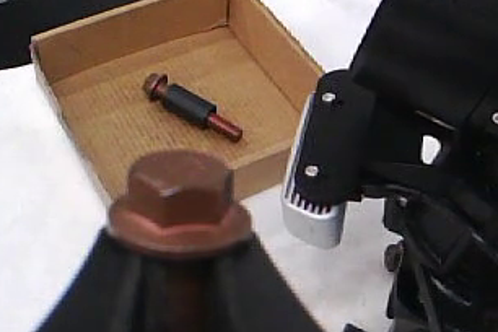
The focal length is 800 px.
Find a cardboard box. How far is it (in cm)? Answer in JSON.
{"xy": [209, 33], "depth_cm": 59.5}
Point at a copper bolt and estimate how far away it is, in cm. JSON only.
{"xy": [179, 215], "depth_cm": 10.5}
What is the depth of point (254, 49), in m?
0.572
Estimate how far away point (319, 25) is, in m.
0.609
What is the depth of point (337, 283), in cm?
45.0
